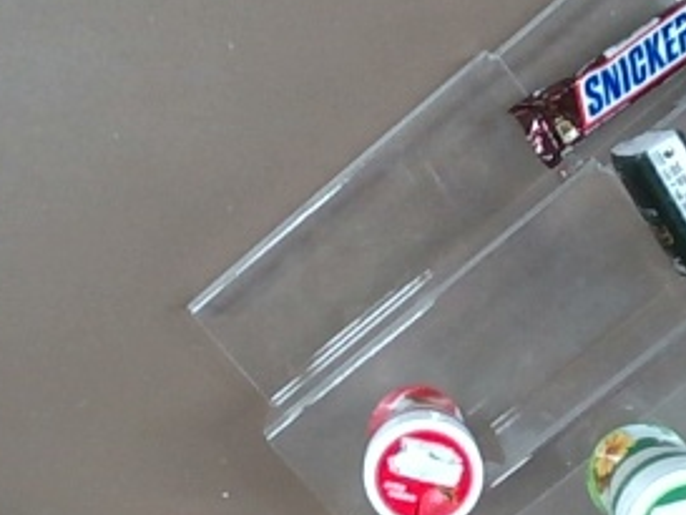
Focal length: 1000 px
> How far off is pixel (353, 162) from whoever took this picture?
58.9cm
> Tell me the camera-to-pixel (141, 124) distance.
59.1cm
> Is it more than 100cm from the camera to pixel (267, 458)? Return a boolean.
false
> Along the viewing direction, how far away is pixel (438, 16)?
58.2cm
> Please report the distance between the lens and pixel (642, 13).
57.5cm
